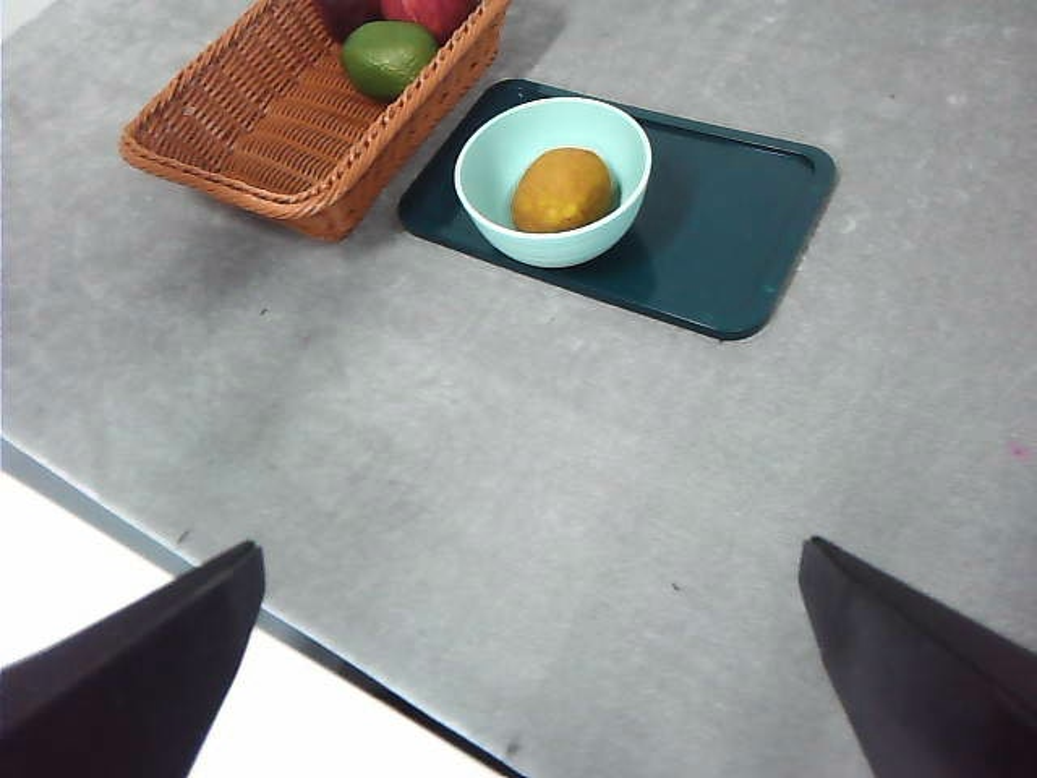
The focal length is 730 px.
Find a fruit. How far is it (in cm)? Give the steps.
Pixel: (563, 193)
Opposite edges: (514, 194), (613, 183)
Size in pixels = sqrt((613 - 514)^2 + (194 - 183)^2) = 100 px
Physical size: about 6.1 cm
Depth = focal length * physical size / size in pixels = 730 * 6.1 / 100 = 44.5 cm
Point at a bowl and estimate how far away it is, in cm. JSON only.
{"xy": [498, 153], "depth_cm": 47.2}
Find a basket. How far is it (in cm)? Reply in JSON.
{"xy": [261, 125], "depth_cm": 58.1}
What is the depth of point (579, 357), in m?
0.438
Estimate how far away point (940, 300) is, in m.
0.422
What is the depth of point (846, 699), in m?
0.108
